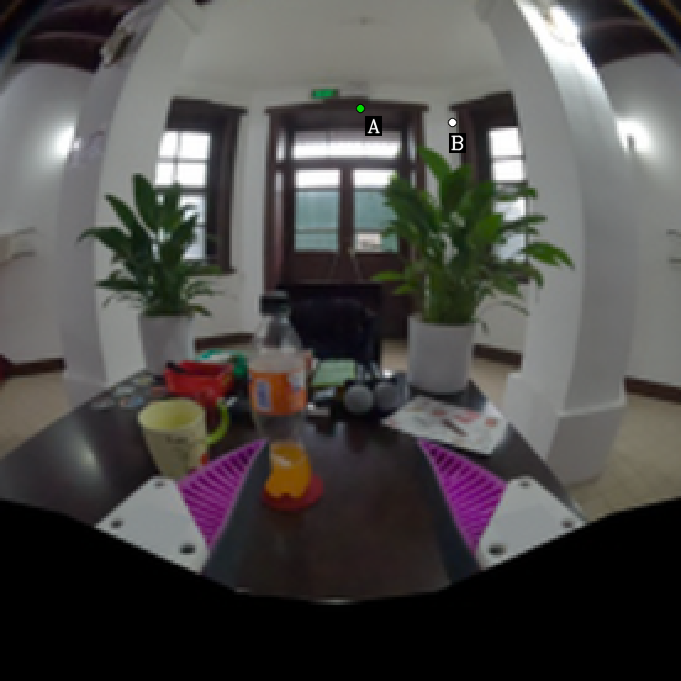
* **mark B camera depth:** 9.4 feet
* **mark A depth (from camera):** 9.5 feet
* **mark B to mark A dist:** 3.7 feet
